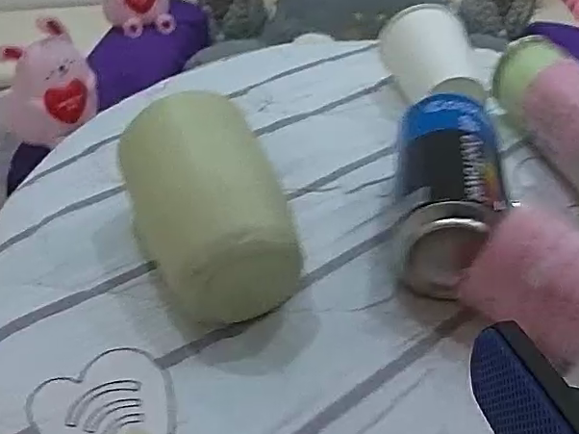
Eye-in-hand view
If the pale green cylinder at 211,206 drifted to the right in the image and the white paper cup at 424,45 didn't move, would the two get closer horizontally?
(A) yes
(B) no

(A) yes

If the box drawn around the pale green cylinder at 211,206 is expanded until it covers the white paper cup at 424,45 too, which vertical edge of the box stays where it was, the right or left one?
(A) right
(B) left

(B) left

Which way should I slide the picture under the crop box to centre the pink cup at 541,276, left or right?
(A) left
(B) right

(A) left

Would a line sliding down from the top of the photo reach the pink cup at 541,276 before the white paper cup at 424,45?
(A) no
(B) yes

(A) no

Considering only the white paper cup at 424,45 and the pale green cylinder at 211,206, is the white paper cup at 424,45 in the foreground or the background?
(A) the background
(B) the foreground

(A) the background

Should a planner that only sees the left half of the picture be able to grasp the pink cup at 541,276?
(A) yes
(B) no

(B) no

